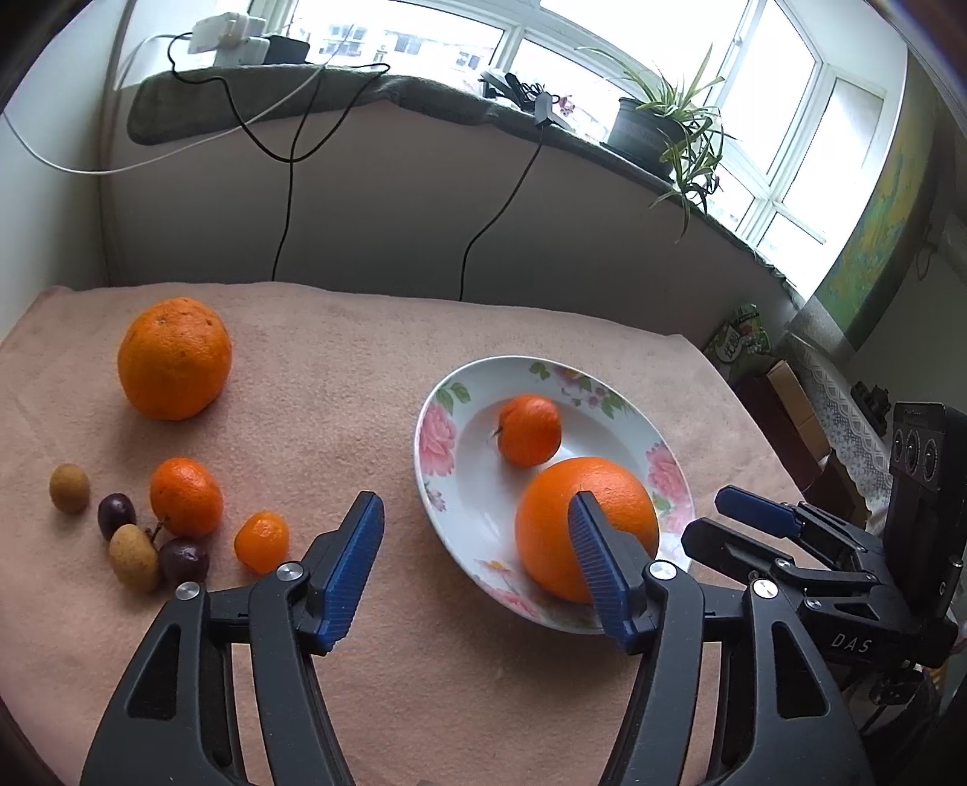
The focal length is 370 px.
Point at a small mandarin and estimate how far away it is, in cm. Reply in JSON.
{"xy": [530, 430], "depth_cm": 19.6}
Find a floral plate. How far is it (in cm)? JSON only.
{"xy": [435, 436], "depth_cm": 18.5}
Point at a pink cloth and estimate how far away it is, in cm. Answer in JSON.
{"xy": [362, 375], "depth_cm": 23.2}
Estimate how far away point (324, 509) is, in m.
0.164
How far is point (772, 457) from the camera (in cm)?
35.0
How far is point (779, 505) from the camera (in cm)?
15.7
